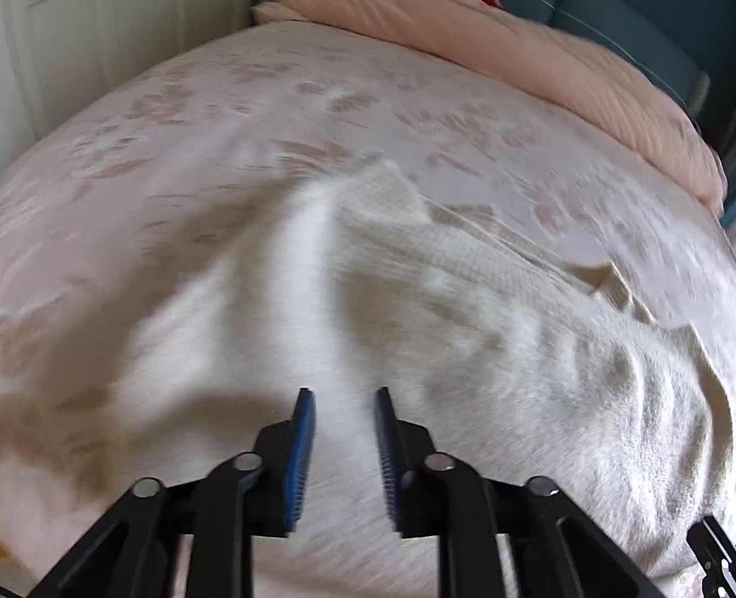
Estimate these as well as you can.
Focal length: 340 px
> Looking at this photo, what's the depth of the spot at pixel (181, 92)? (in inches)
Around 12.9in
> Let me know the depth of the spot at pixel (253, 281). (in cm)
Around 16.3cm
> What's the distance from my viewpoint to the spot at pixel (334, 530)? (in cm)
Around 12.8cm
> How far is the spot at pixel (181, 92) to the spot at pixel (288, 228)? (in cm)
Around 32.3cm
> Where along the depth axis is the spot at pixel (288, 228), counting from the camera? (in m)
Around 0.189m
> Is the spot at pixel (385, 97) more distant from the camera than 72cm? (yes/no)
No
